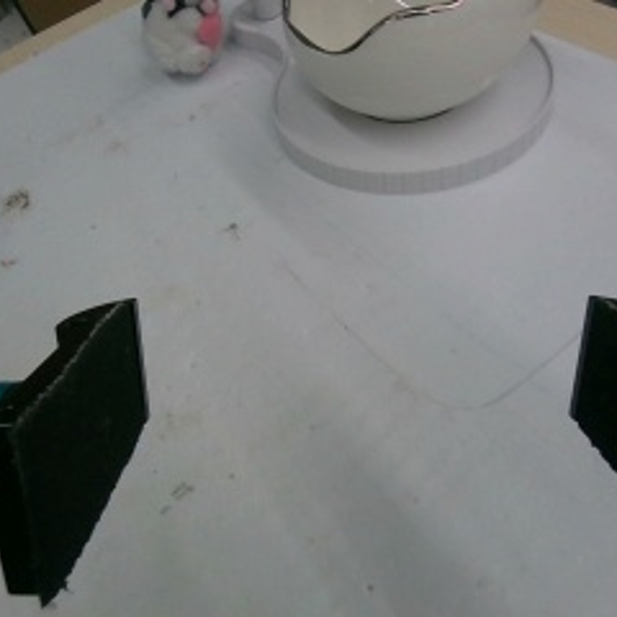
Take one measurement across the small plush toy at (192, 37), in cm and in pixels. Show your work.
Actual size ≈ 5.2 cm
Endpoints: (145, 37), (222, 37)
Size in the image = 222 − 145 = 77 px
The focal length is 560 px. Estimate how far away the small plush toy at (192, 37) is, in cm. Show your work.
Depth = focal length × actual size ÷ size in the image = 560 × 5.2 ÷ 77 = 37.8 cm
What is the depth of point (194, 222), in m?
0.315
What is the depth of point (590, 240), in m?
0.264
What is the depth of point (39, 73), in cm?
45.3
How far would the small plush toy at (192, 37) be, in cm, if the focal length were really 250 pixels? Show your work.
Depth = focal length × actual size ÷ size in the image = 250 × 5.2 ÷ 77 = 16.9 cm
